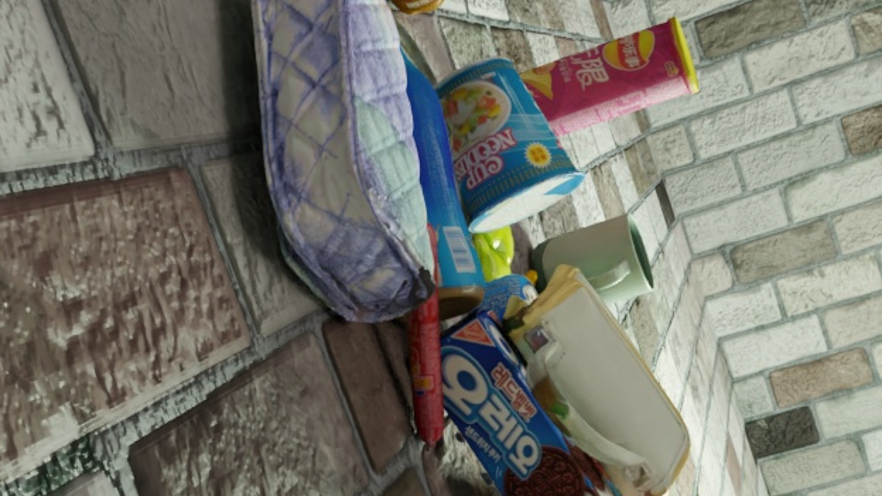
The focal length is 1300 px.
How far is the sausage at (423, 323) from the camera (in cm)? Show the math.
Edges: (429, 225), (437, 444)
Real size ~ 13.5 cm
Size in pixels = sqrt((437 - 429)**2 + (444 - 225)**2) = 219 px
Distance = focal length * real size / size in pixels = 1300 * 13.5 / 219 = 80.1 cm
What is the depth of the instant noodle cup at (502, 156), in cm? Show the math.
Edges: (469, 65), (534, 214)
Real size ~ 12.4 cm
Size in pixels = sqrt((534 - 469)**2 + (214 - 65)**2) = 163 px
Distance = focal length * real size / size in pixels = 1300 * 12.4 / 163 = 98.9 cm
